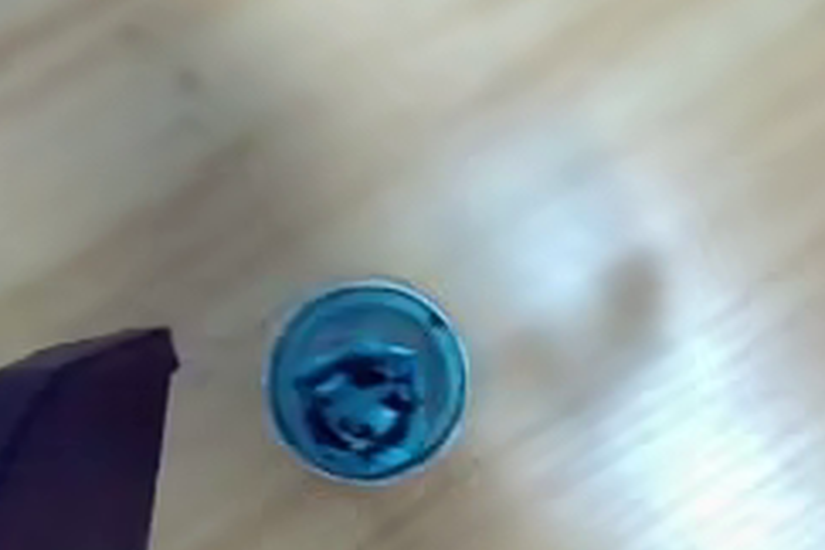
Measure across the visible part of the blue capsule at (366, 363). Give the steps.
Actual span: about 3.5 cm
Edge pixels: (366, 283), (366, 483)
Span in the image = 483 - 283 = 200 px
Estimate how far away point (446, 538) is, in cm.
18.5
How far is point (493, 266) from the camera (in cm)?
17.9
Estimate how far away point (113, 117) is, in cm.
17.1
